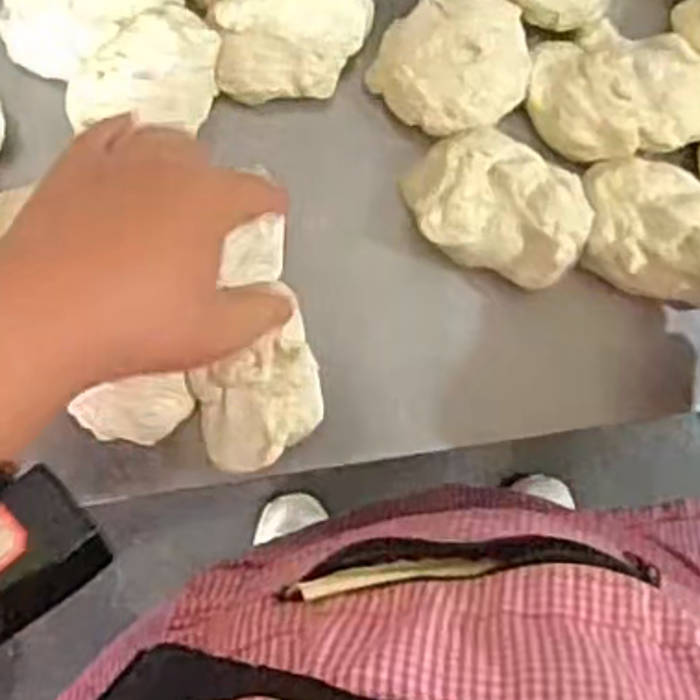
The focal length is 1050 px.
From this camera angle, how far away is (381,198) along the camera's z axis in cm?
50.9

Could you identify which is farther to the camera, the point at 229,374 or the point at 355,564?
the point at 229,374

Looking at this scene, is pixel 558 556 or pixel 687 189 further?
pixel 687 189

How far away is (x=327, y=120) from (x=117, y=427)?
0.179 metres

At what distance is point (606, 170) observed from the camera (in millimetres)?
480

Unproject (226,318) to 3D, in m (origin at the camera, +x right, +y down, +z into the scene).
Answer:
(-0.046, -0.012, 0.382)

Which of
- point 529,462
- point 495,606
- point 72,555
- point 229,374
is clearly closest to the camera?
point 72,555

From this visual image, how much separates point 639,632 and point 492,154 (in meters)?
0.214

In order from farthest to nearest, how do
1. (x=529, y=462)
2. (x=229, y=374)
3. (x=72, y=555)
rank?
(x=529, y=462)
(x=229, y=374)
(x=72, y=555)

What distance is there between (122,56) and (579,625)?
11.80 inches

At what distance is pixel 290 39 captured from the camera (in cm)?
47.0

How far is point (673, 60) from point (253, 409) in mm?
245

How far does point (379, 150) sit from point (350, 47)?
0.052m

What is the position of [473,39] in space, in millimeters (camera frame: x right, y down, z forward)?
(55, -140, 464)

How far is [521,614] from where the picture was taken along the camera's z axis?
1.174 ft

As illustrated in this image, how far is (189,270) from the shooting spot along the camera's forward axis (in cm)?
37.3

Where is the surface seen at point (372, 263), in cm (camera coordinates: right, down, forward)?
(1.0, -4.4, 51.5)

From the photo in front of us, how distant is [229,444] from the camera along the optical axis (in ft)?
1.498

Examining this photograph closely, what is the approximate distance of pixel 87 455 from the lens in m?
0.488

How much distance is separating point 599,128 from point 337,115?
0.404ft

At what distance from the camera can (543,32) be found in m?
0.499

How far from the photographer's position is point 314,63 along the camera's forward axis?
0.478m

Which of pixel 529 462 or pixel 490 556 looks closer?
pixel 490 556
